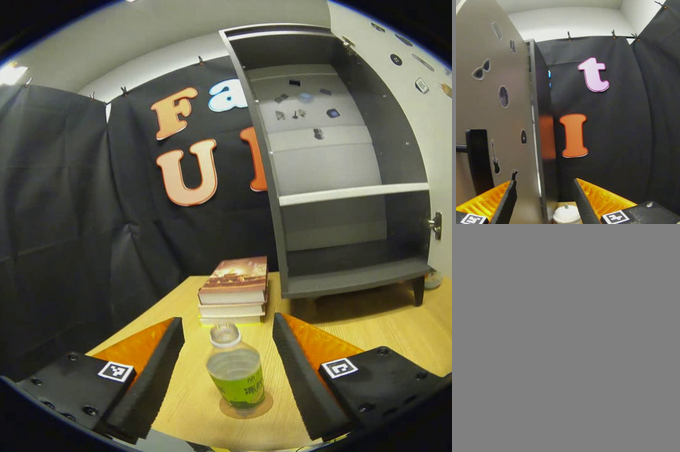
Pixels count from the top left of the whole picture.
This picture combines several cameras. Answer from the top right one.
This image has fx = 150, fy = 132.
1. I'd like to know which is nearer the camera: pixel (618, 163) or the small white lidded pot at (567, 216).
the small white lidded pot at (567, 216)
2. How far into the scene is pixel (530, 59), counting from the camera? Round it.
approx. 37 cm
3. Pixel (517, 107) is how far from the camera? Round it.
approx. 27 cm
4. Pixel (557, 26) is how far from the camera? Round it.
approx. 122 cm
